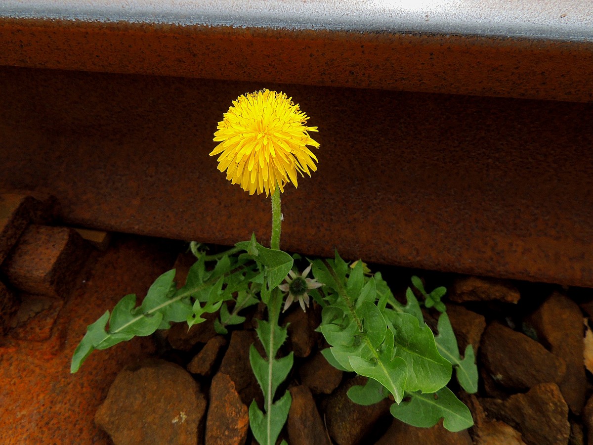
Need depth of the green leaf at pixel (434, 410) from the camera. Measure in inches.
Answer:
About 6.1 in.
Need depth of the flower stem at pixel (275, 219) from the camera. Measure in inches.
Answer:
About 6.5 in.
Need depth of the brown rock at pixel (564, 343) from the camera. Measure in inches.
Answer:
About 7.1 in.
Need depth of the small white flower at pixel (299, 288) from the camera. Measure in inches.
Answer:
About 7.4 in.
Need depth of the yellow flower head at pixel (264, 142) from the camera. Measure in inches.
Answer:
About 5.3 in.
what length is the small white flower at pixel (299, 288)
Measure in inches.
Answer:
Roughly 1.0 in at its longest.
